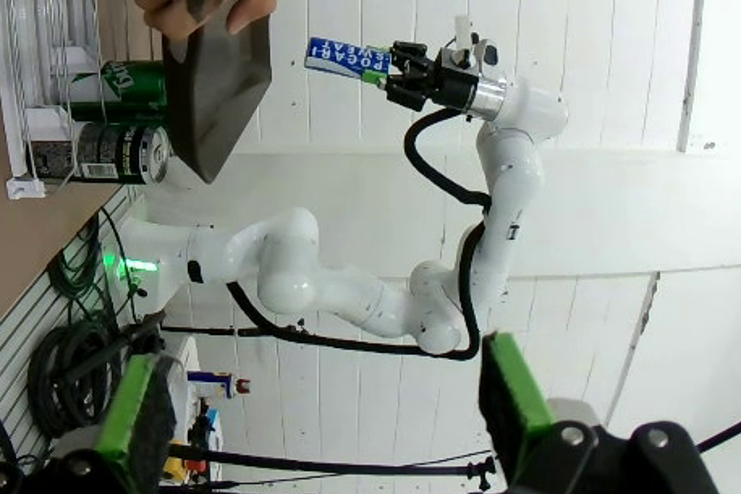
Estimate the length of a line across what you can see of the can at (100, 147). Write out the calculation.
Actual size ≈ 5.4 cm
Opposite edges: (99, 183), (102, 124)
Apparent size = √((102 − 99)² + (183 − 124)²) = 59 px
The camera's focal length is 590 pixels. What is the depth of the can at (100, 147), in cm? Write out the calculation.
Distance from the camera = focal length × actual size ÷ apparent size = 590 × 5.4 ÷ 59 = 54.0 cm
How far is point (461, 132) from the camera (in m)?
2.219
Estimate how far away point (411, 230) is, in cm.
232.3
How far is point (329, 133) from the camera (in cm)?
223.2
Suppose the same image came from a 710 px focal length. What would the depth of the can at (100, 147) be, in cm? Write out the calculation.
Distance from the camera = focal length × actual size ÷ apparent size = 710 × 5.4 ÷ 59 = 65.0 cm
